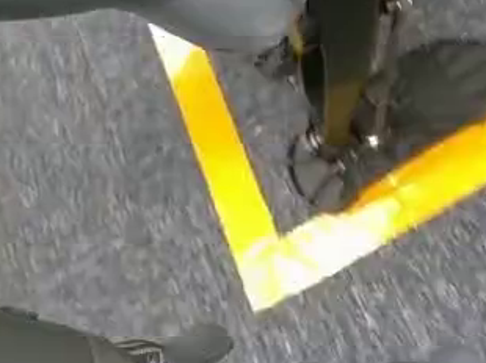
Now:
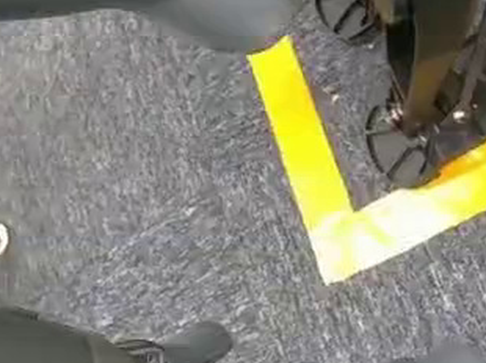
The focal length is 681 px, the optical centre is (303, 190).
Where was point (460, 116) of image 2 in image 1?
[375, 143]
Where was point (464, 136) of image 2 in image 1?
[380, 162]
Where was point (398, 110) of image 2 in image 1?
[317, 137]
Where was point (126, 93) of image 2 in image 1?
[52, 129]
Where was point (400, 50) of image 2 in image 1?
[314, 79]
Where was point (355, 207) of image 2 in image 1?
[280, 233]
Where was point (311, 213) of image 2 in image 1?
[237, 241]
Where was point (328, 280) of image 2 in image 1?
[256, 306]
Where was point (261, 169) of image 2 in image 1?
[188, 200]
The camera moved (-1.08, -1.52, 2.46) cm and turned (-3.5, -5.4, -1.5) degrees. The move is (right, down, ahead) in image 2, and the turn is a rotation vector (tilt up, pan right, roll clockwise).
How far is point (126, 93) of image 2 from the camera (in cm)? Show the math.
Same point in image 1: (52, 129)
Lens distortion: small
Corrected for the turn = (52, 129) rotated by (3.5, 5.4, 1.5) degrees = (123, 84)
Shift in y = 84 - 93 = -9 px, too small to triangulate
Depth ≈ 92.1 cm
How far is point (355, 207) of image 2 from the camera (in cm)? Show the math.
Same point in image 1: (280, 233)
Lens distortion: small
Corrected for the turn = (280, 233) rotated by (3.5, 5.4, 1.5) degrees = (344, 192)
Shift in y = 192 - 207 = -15 px
Pixels from centre = 192 - 190 = 2 px
Depth = (focal length · move down - pixels from centre · move ahead) / shift = (681 · (-1.52) - 2 · 2.46) / (-15) = (-1035.12 - 4.92) / (-15) = -1040.04 / (-15) = 69.3 cm
